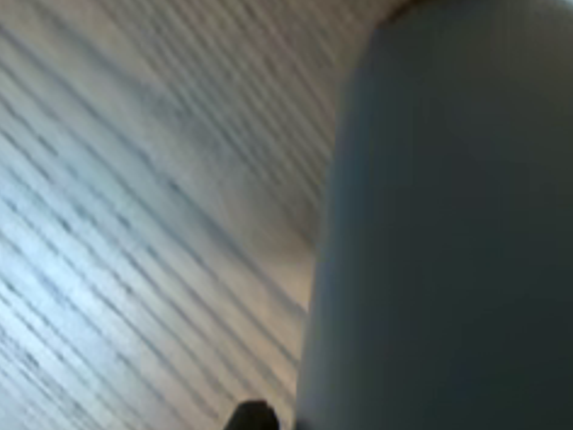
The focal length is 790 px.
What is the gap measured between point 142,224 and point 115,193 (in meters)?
0.011

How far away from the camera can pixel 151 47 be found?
0.186 m

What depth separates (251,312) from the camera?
213 mm

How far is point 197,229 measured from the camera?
20.4 centimetres

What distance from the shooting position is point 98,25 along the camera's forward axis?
18.5 centimetres

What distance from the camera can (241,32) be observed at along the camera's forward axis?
0.604 ft

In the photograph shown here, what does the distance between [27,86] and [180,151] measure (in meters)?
0.040

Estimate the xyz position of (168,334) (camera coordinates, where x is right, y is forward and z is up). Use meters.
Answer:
(-0.032, 0.217, -0.032)

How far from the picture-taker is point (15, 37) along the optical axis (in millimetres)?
186

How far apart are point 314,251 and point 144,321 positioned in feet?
0.165

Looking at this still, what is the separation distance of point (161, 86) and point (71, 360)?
8.3cm

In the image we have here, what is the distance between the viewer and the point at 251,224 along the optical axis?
203 mm

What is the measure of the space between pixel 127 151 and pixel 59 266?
0.038 metres

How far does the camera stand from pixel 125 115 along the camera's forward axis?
193 mm

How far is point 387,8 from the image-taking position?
180mm

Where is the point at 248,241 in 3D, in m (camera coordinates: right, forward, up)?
(-0.010, 0.205, -0.007)

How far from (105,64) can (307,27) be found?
4.9 cm

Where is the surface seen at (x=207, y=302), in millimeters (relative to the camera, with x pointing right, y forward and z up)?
(-21, 212, -23)
